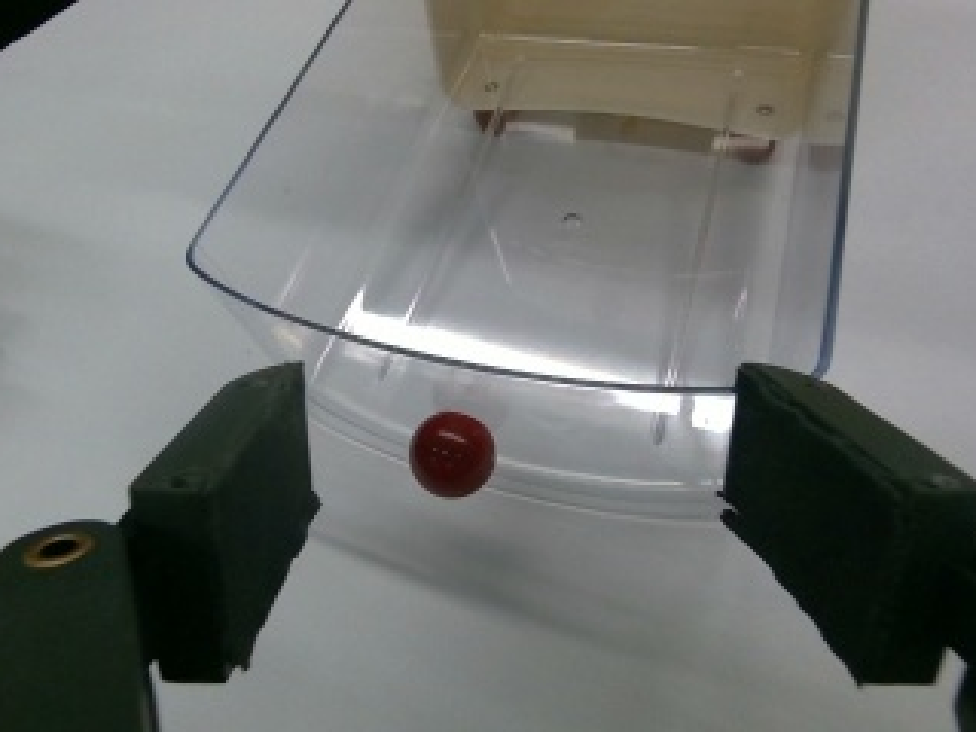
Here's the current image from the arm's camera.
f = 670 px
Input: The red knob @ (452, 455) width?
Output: approximately 0.016 metres
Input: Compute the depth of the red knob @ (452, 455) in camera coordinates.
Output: approximately 0.125 metres
